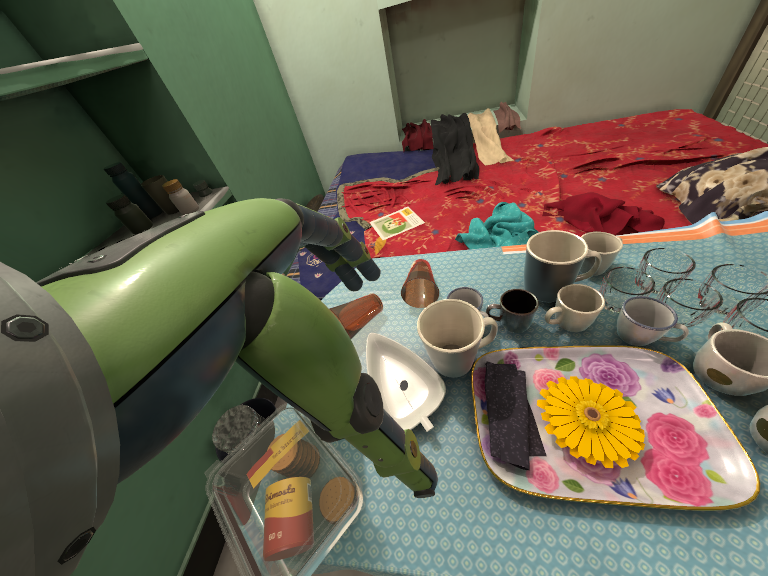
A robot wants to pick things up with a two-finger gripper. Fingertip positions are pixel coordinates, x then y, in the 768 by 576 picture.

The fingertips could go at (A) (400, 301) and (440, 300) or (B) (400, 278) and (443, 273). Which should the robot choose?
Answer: B

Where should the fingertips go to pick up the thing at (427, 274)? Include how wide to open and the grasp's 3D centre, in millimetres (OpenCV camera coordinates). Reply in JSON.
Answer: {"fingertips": [[404, 278], [437, 276]], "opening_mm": 61, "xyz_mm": [69, -20, 533]}

